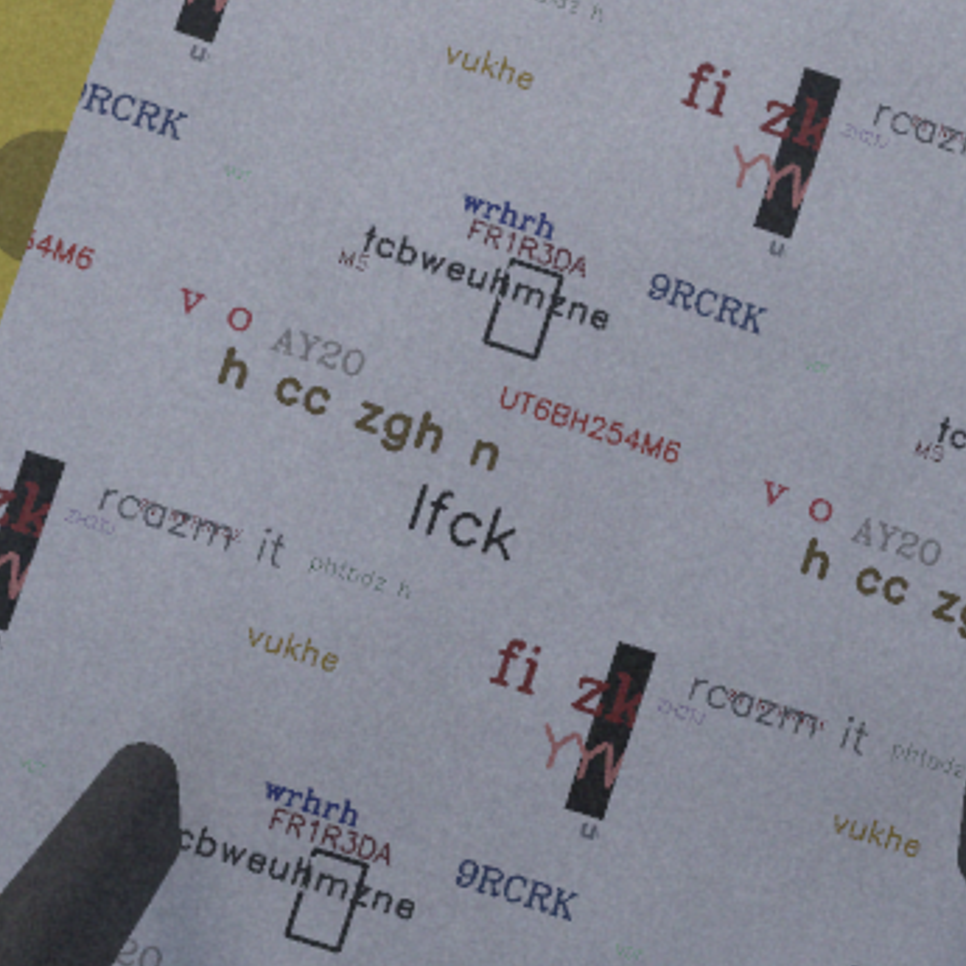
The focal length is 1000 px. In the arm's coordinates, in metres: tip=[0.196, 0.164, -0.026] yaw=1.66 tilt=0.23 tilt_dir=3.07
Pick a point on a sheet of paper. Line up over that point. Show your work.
Sheet of paper: at (732, 393)
Where the gripper would land: (569, 783)
Gap right in the image ~ 0.019 m
Gap up in the image ~ 0.048 m
Image right, in the arm's axes = (cos(yaw), sin(yaw)) = (cos(1.66), sin(1.66)) = (-0.089, 0.996)
Image up, in the arm's axes = (-sin(yaw), cos(yaw)) = (-0.996, -0.089)
Move = gap right * image right + gap up * image up = 0.019 * (-0.089, 0.996) + 0.048 * (-0.996, -0.089) = (-0.049, 0.015) m
Goal = tip + move = (0.196, 0.164) + (-0.049, 0.015) = (0.147, 0.179) m
Length of the move = sqrt((-0.049)**2 + 0.015**2) = 0.051 m
Already lined up (within 0.02 m)? 0.051 >= 0.02, so no
